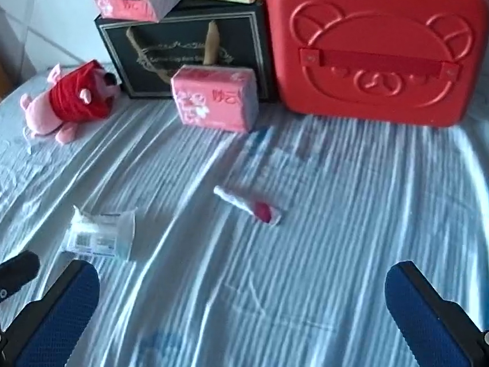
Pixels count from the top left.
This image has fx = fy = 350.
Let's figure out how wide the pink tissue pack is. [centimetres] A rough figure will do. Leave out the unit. 13
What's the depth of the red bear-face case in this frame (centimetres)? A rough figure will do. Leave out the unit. 40
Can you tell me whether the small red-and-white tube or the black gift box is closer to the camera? small red-and-white tube
